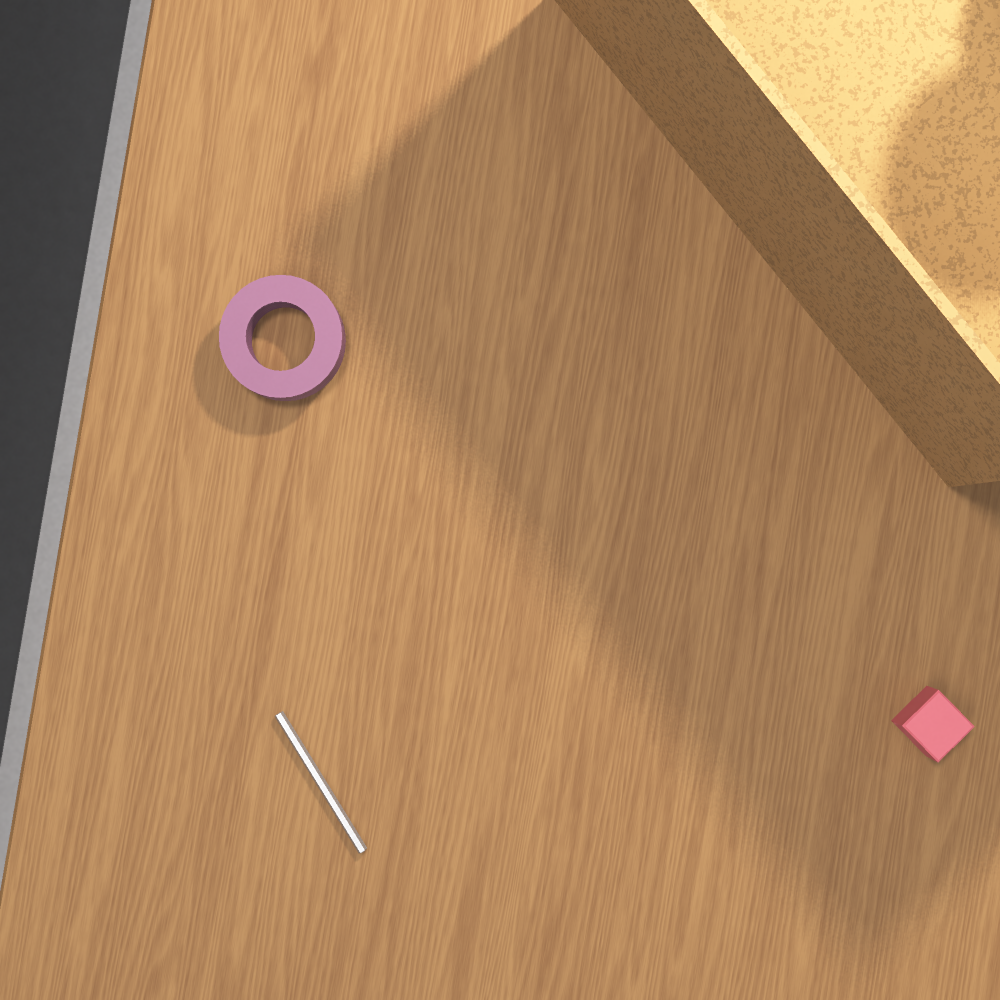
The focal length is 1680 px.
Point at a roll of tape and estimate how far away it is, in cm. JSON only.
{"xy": [259, 305], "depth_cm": 77.3}
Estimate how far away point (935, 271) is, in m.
0.789
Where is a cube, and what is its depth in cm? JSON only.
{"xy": [932, 723], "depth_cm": 76.3}
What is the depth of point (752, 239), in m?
0.785
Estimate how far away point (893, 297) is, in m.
0.659
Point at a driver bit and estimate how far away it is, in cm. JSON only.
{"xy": [320, 782], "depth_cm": 78.2}
